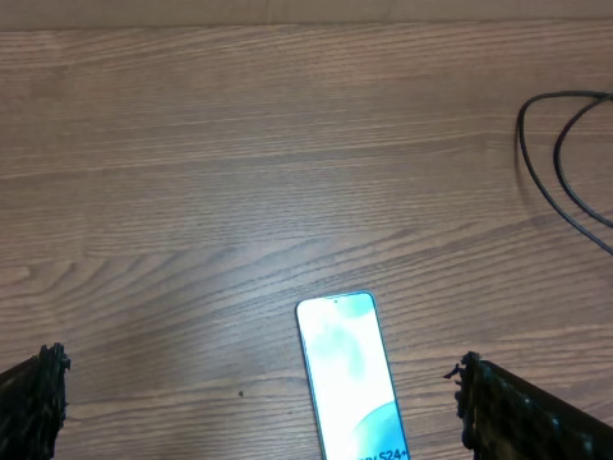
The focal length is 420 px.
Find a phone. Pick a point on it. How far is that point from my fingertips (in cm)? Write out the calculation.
Where the fingertips would meet: at (262, 377), depth ≈ 9.5 cm
Phone: at (358, 410), depth ≈ 36.7 cm
Ahead = object depth − fingertip depth = 36.7 − 9.5 = 27.2 cm
Right of the fingertips ≈ 8.2 cm
Down from the fingertips ≈ 12.6 cm
Distance = √(ahead² + right² + down²) = √(27.2² + 8.2² + 12.6²) = 31.1 cm
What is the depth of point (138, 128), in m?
0.421
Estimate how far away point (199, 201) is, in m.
0.408
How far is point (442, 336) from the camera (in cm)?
40.2
